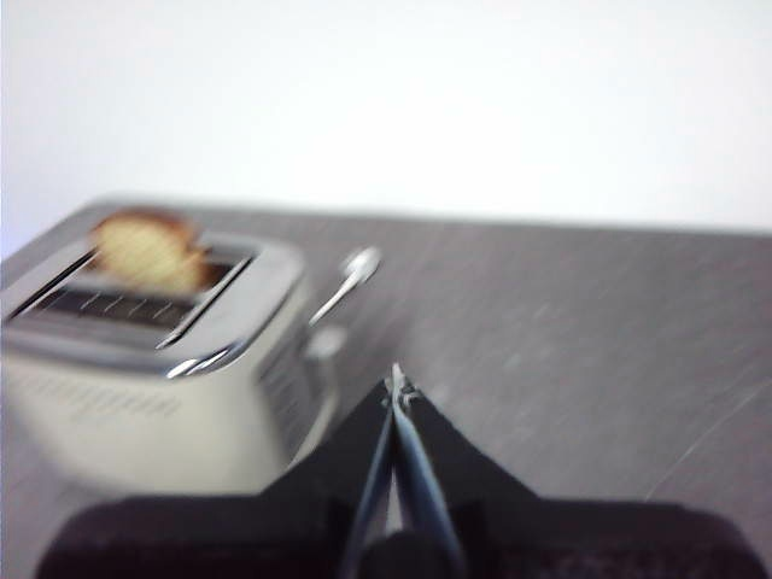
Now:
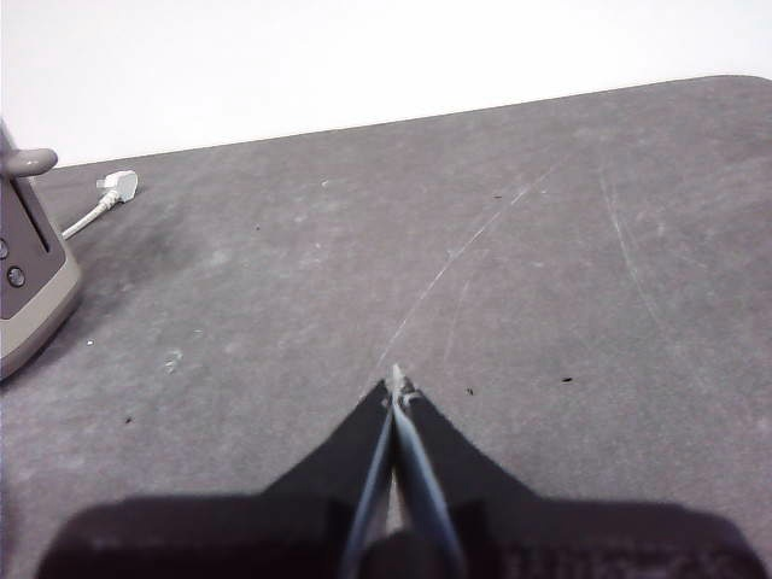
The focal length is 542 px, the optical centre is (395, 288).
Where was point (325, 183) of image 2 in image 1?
[542, 312]
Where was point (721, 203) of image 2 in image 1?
out of view
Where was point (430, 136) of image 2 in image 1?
[658, 267]
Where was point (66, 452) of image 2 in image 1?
out of view
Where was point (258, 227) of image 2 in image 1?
[477, 360]
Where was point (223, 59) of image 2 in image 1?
[466, 149]
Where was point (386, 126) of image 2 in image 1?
[612, 233]
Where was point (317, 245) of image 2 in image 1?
[531, 408]
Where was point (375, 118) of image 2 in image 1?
[602, 221]
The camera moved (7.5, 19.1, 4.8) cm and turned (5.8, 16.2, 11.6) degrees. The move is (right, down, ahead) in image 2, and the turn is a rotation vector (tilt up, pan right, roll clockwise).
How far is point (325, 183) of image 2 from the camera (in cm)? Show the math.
In image 1: (542, 312)
Lens distortion: small
Corrected for the turn = (542, 312) rotated by (-5.8, -16.2, -11.6) degrees = (394, 351)
Disparity in y = 351 - 183 = 168 px
Pixels from centre = 351 - 288 = 63 px
Depth = (focal length * move down - pixels from centre * move ahead) / disparity = (542 * 19.1 - 63 * 4.8) / 168 = (10352.2 - 302.4) / 168 = 10049.8 / 168 = 59.8 cm
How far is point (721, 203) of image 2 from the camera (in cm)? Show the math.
In image 1: out of view, so can't triangulate
Depth ~ 44.1 cm
